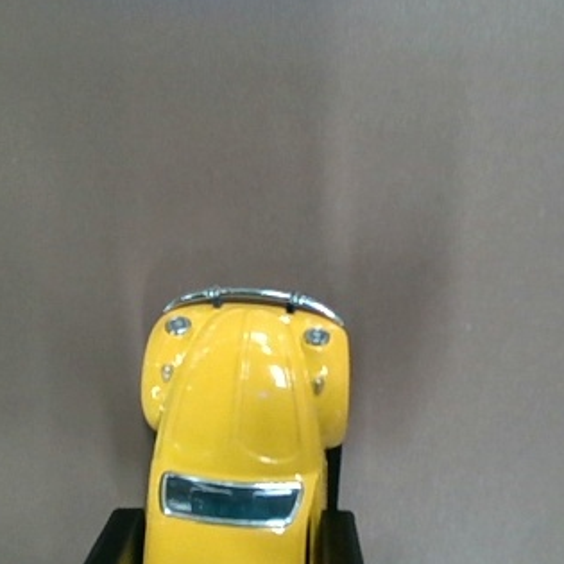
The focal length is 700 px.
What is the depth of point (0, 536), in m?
0.183
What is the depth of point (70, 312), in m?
0.174
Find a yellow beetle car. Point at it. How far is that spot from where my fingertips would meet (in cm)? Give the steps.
Where the fingertips would meet: at (236, 550), depth ≈ 16.4 cm
Yellow beetle car: at (239, 511), depth ≈ 13.9 cm
Ahead = object depth - fingertip depth = 13.9 - 16.4 = -2.5 cm
Right of the fingertips ≈ 0.2 cm
Down from the fingertips ≈ -1.7 cm
Straight-line distance = sqrt(ahead^2 + right^2 + down^2) = sqrt((-2.5)^2 + 0.2^2 + (-1.7)^2) = 3.0 cm
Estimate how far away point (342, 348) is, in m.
0.153
